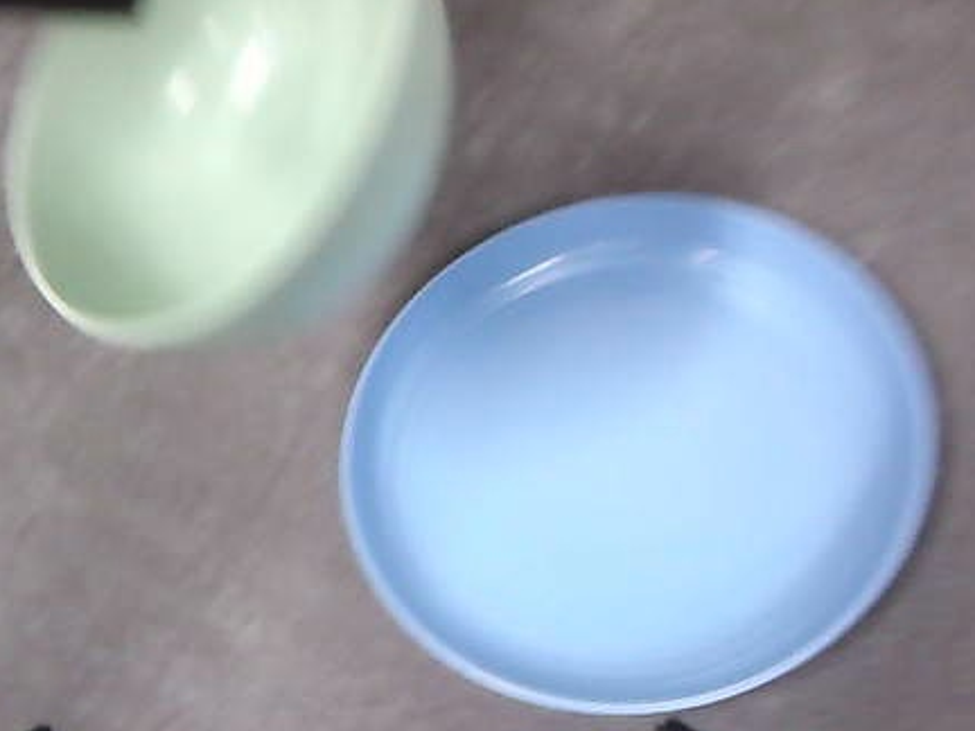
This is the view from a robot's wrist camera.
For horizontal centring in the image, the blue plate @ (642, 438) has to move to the left.
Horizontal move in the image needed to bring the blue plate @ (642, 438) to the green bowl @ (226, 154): left.
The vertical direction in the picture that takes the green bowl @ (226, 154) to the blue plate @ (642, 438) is down.
